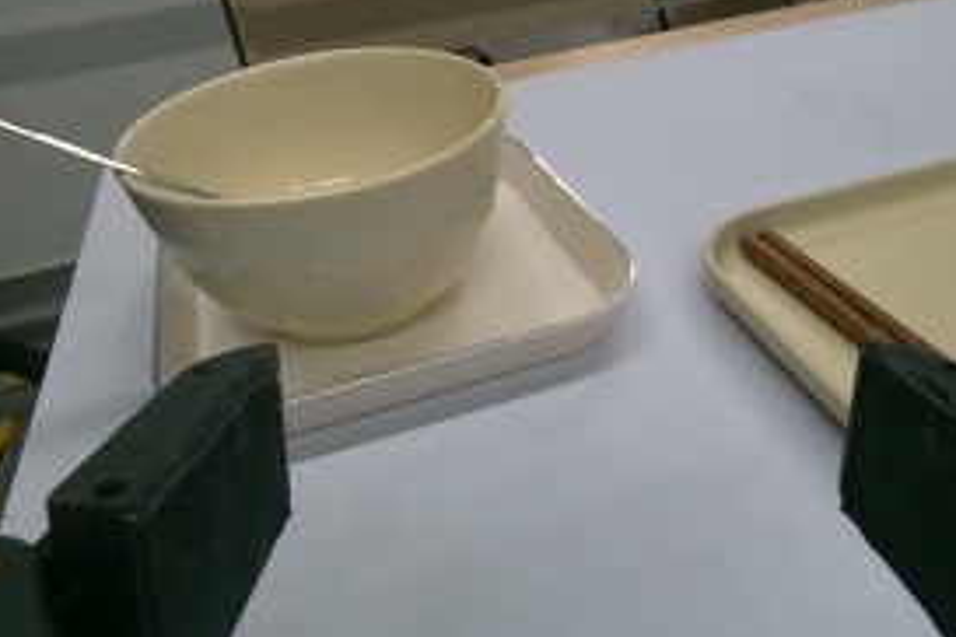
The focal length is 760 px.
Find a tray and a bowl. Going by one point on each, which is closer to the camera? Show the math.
Tray: pixel (534, 299), depth ≈ 25.8 cm
Bowl: pixel (341, 141), depth ≈ 28.8 cm
Compare the depths: 25.8 < 28.8
Closer to the camera: tray
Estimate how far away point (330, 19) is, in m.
1.356
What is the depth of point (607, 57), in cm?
51.9
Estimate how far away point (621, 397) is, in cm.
22.0
